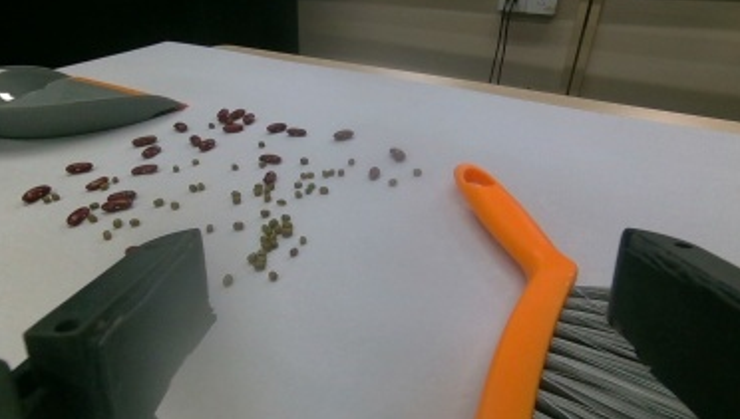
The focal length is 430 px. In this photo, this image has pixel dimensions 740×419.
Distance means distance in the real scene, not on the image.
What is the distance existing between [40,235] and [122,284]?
0.22 m

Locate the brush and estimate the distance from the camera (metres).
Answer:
(544,279), 0.180 metres

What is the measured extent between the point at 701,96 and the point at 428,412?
1465 mm

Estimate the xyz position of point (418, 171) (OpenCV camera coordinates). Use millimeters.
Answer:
(32, -25, 288)

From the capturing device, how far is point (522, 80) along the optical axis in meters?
1.42

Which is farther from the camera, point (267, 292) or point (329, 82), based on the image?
point (329, 82)

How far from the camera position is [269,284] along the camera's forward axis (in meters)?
0.20

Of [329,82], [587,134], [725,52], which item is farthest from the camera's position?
[725,52]

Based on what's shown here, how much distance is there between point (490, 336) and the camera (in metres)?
0.17

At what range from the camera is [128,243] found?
228 millimetres

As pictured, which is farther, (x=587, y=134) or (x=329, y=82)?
(x=329, y=82)

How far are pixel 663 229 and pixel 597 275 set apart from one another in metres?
0.07

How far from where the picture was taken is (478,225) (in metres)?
0.24

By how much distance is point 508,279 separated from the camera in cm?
20.2

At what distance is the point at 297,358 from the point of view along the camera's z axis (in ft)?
0.54

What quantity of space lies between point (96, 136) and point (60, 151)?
0.03 meters

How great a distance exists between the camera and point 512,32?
1.37 meters

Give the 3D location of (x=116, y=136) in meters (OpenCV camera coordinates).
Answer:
(-0.205, -0.059, 0.348)
